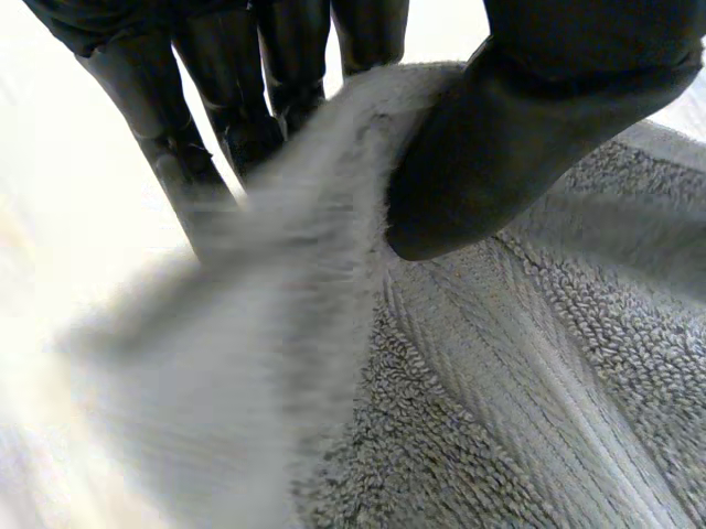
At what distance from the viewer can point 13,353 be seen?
0.427 metres

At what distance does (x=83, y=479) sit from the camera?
1.376ft

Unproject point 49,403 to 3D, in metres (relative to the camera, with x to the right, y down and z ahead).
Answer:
(-0.303, 0.135, 0.426)

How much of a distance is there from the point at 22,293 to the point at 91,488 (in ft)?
0.682

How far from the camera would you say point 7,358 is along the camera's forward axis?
42.5cm

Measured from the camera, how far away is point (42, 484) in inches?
16.17

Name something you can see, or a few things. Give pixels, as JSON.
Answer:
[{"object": "towel", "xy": [496, 386]}]

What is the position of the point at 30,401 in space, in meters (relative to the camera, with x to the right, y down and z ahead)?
(-0.318, 0.132, 0.422)

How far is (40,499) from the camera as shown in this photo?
40.8cm

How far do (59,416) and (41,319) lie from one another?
100mm

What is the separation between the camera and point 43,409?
423mm

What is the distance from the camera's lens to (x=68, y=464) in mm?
419

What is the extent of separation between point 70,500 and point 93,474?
0.028m

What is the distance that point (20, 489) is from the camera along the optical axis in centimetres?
40.6
